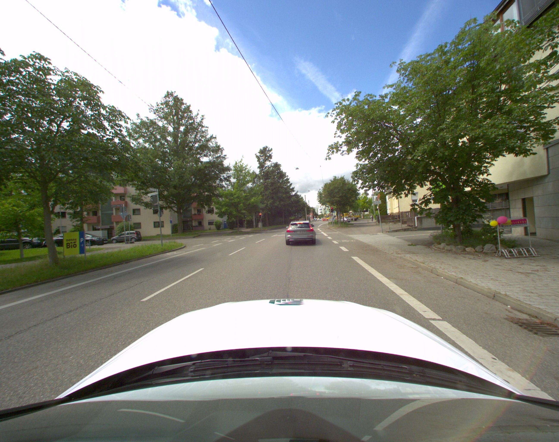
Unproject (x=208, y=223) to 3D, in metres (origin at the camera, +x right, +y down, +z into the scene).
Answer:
(-17.56, 0.97, 48.71)

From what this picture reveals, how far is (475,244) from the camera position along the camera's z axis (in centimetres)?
849

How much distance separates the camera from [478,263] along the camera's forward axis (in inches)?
259

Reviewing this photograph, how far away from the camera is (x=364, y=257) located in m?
8.42

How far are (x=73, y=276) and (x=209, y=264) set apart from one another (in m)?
4.91

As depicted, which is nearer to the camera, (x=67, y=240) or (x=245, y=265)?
(x=245, y=265)

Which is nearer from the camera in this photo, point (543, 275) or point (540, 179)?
point (543, 275)

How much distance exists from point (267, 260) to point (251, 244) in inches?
286

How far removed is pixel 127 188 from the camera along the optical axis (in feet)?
134

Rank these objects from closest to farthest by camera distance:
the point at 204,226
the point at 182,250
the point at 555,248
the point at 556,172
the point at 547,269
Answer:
the point at 547,269 → the point at 555,248 → the point at 556,172 → the point at 182,250 → the point at 204,226

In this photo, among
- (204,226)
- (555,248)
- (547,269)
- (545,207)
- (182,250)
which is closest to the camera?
(547,269)

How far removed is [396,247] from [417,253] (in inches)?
86.9

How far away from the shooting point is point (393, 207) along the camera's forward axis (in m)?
38.2

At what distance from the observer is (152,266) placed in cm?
880

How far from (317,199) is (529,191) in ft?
131

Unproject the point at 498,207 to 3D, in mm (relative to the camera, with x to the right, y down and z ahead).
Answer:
(20883, -1122, 20262)

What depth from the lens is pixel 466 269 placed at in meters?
5.95

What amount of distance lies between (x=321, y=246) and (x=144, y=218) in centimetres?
4165

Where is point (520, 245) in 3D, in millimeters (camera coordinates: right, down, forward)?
(8962, 957, 7893)

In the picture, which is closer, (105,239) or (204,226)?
(105,239)

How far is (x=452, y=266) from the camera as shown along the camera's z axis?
6316 mm

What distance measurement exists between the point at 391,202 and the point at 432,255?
3357 centimetres

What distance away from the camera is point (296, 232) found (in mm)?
12426
